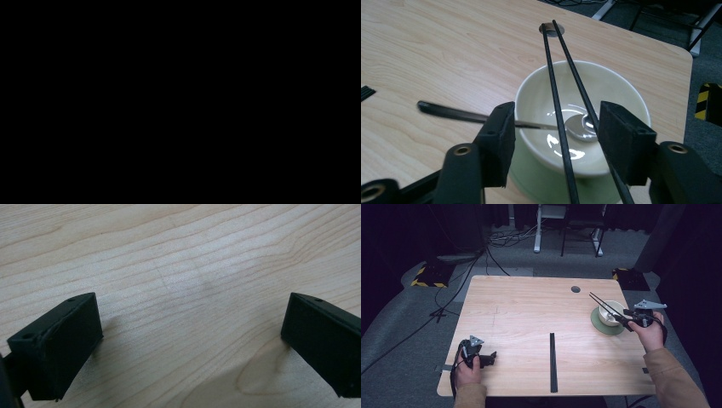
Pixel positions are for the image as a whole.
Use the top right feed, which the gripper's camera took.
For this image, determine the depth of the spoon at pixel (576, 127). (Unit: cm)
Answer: Roughly 19.8 centimetres.
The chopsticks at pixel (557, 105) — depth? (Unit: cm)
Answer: Roughly 20.9 centimetres from the viewpoint.
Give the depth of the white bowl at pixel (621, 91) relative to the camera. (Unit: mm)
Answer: Roughly 192 millimetres.
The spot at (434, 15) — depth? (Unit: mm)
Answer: Close to 367 millimetres.
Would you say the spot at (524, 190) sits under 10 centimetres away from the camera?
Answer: No
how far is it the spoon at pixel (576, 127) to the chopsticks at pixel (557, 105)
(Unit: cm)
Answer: approx 3.3 centimetres
